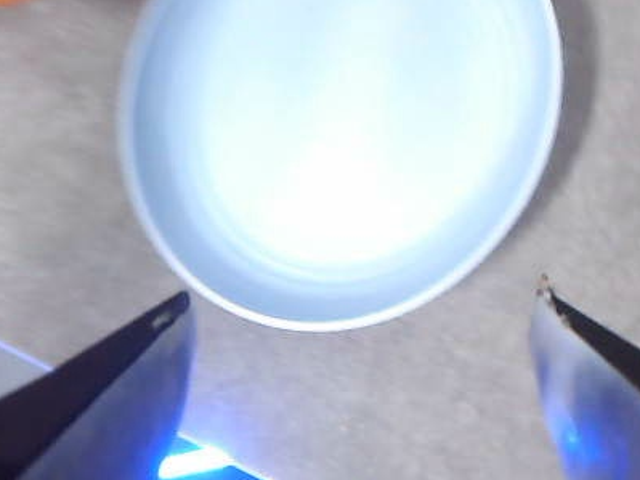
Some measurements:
Gripper aimed at the plate near (339, 92), within 0.04 metres? True or false?

True.

